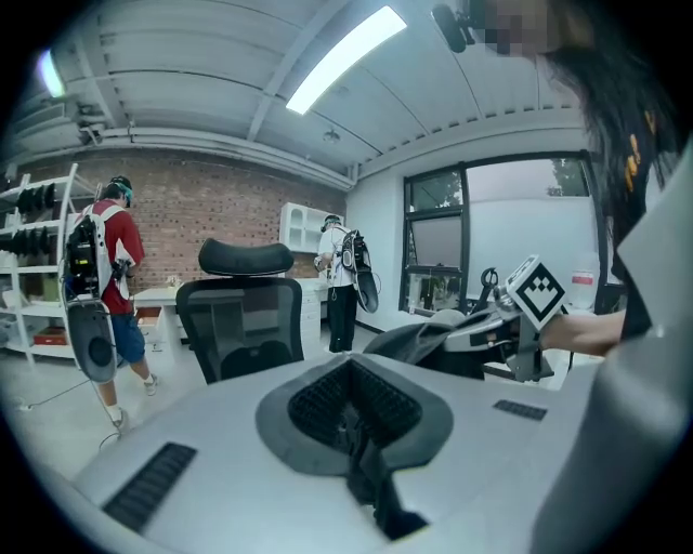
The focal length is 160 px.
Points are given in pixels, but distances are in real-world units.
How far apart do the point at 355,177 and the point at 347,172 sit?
29.6 cm

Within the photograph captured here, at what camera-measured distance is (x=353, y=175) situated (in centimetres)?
250.8

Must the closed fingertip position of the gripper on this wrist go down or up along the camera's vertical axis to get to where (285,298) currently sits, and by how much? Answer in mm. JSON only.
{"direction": "down", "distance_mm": 50}

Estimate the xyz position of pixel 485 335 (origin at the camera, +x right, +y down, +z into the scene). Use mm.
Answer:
(177, 78, 167)

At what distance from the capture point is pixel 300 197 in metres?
2.37

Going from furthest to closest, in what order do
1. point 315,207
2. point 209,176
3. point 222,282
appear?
point 315,207, point 209,176, point 222,282

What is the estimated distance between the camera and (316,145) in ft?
6.54

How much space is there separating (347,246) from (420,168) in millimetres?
1744

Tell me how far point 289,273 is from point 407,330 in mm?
2342

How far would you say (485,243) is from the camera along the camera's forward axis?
63.28 inches

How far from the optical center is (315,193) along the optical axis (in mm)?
2531

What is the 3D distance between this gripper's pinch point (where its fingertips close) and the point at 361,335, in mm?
2406

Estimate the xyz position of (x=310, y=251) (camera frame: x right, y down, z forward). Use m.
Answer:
(-0.550, -0.356, 2.321)

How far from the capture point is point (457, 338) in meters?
0.19

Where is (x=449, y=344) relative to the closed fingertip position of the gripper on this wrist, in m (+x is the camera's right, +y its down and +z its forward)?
(0.135, 0.044, 0.089)

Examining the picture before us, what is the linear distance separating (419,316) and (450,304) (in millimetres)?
461

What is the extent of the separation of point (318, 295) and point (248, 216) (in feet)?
4.69

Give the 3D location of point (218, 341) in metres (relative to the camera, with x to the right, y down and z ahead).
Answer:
(-0.482, 0.244, 0.490)

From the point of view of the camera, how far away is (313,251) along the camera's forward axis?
237.2cm

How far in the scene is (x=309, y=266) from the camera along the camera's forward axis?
8.417ft

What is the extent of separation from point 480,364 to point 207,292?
0.77m

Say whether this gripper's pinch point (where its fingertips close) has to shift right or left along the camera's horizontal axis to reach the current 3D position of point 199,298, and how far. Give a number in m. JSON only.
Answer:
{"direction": "left", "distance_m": 0.538}

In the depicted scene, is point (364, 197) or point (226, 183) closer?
point (226, 183)

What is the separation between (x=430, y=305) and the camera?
2176mm

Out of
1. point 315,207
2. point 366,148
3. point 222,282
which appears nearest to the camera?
point 222,282

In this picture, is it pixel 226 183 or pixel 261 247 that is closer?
pixel 261 247

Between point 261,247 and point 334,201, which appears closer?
point 261,247
